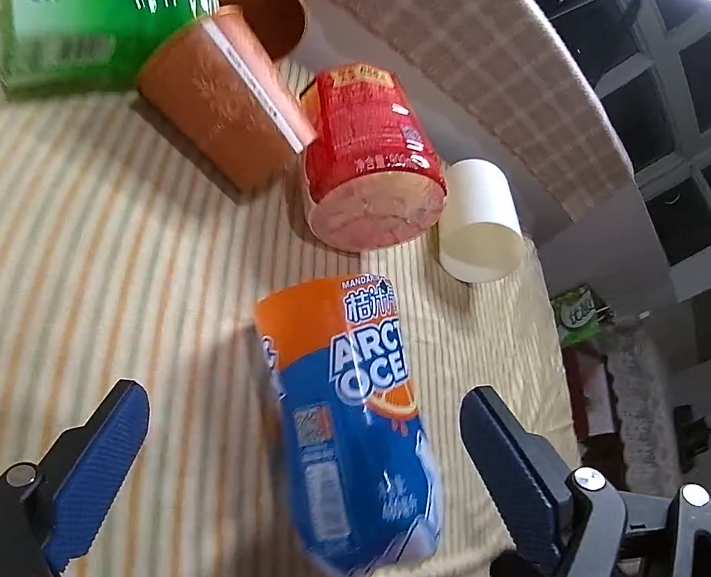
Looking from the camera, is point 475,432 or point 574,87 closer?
point 475,432

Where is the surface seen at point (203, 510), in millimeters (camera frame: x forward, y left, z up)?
(147, 58, -90)

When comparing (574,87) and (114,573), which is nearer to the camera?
(114,573)

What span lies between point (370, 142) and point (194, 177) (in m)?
0.094

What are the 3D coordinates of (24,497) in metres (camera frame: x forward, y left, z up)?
(0.055, 0.059, -0.040)

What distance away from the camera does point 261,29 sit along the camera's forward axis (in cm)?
25.6

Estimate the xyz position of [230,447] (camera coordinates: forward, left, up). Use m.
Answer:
(0.168, 0.051, -0.068)

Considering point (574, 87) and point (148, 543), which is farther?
point (574, 87)

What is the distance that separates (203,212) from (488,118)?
0.346 metres

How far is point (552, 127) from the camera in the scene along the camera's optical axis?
0.436m

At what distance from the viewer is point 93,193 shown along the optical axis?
6.39 inches

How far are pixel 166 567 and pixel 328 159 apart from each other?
0.666 feet

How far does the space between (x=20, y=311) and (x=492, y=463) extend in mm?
163

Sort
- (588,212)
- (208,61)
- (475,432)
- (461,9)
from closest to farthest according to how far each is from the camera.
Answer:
(475,432) < (208,61) < (461,9) < (588,212)

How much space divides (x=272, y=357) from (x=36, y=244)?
10.9 cm

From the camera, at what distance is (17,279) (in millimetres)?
126

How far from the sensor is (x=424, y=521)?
14.3 cm

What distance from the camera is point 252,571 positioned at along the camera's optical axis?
150mm

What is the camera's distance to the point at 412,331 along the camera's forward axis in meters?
0.292

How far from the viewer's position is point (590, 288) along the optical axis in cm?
81.8

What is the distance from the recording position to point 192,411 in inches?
6.39

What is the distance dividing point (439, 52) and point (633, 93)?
139.6cm

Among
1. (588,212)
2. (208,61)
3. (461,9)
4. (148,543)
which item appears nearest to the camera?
(148,543)
